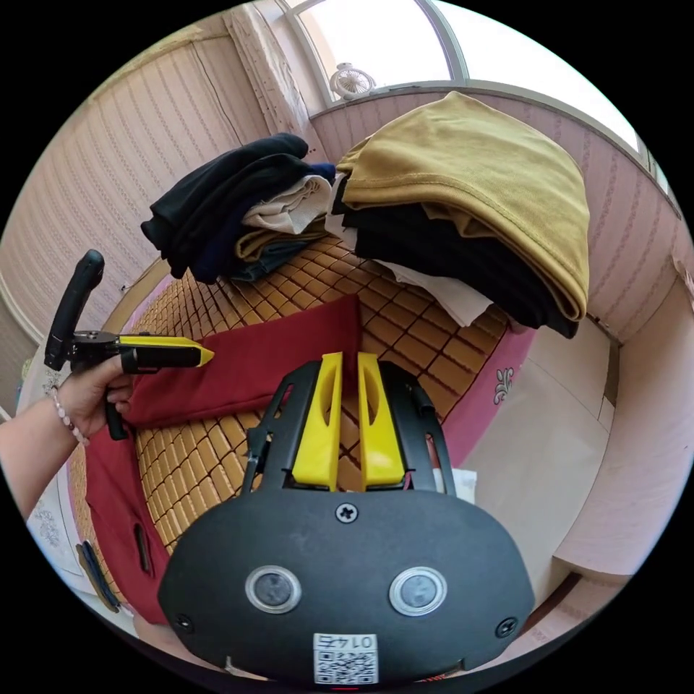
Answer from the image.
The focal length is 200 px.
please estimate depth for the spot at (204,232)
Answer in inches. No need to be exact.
about 8 inches
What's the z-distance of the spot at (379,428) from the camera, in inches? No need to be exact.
about 3 inches
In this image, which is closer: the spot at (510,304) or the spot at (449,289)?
the spot at (510,304)
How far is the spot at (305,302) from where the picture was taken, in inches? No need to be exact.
about 10 inches
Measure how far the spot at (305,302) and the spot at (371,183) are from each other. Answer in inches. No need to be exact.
about 7 inches
